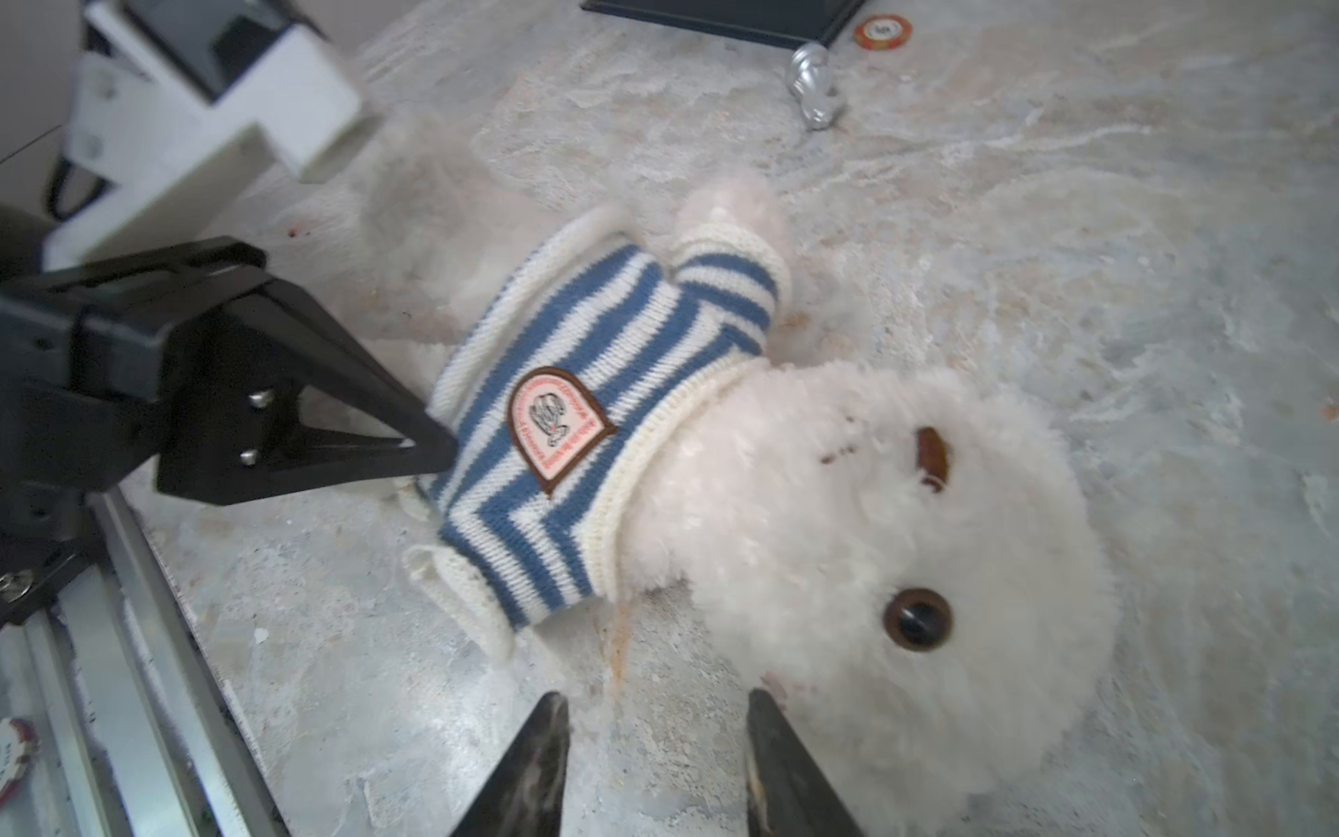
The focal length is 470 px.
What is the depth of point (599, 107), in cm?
37.9
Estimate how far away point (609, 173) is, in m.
0.34
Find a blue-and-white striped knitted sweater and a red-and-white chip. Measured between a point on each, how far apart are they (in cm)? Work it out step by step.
Blue-and-white striped knitted sweater: at (657, 333), depth ≈ 16.3 cm
Red-and-white chip: at (886, 30), depth ≈ 35.6 cm
Difference in the image plane ≈ 31.4 cm
Depth difference = 35.6 − 16.3 = 19.3 cm
Total distance = √(difference in the image plane² + depth difference²) = √(31.4² + 19.3²) = 36.9 cm
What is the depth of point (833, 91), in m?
0.33
